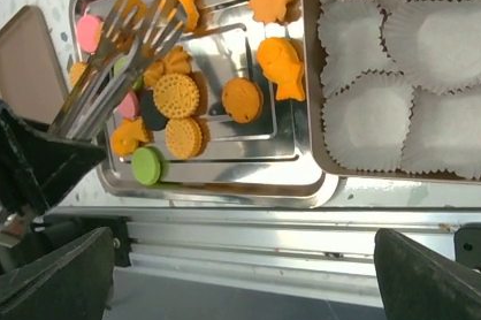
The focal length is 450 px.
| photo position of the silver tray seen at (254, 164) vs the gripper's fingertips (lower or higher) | higher |
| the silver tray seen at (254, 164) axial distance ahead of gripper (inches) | 8.8 |
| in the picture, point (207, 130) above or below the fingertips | above |
